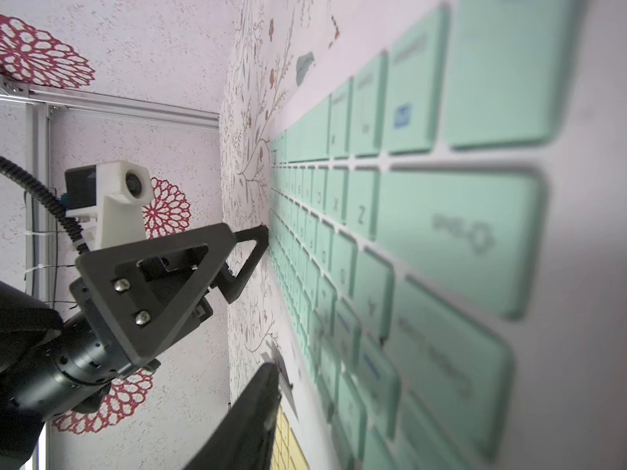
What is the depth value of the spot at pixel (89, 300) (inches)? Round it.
7

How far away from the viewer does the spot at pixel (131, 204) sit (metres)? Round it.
0.21

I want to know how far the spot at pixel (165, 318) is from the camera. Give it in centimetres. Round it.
15

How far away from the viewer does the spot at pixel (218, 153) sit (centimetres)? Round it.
77

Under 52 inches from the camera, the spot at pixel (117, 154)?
yep

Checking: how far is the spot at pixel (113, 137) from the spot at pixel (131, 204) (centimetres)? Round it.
63

